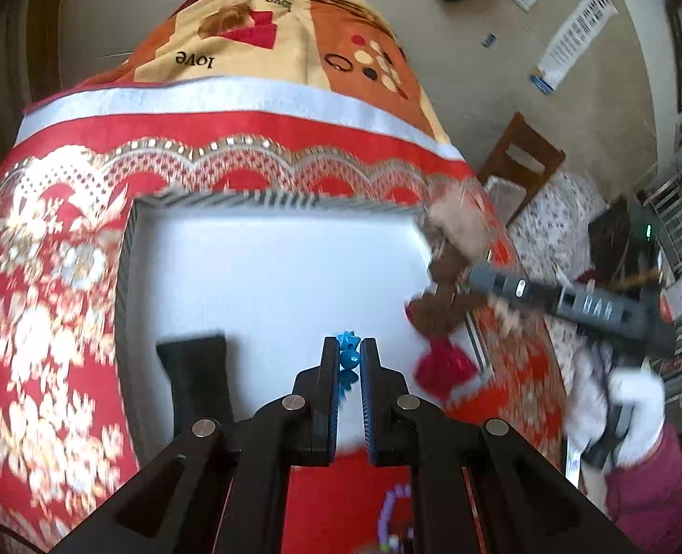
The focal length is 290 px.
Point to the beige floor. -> (x=468, y=66)
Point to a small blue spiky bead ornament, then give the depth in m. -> (x=348, y=359), 0.135 m
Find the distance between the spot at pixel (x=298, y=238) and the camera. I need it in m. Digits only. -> 0.290
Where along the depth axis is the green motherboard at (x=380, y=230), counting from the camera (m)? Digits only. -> Green motherboard not found.
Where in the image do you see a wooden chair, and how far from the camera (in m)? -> (x=522, y=153), 0.830 m
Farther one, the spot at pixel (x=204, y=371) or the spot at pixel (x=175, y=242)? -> spot at pixel (x=175, y=242)
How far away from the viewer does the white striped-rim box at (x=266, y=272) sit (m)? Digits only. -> 0.259
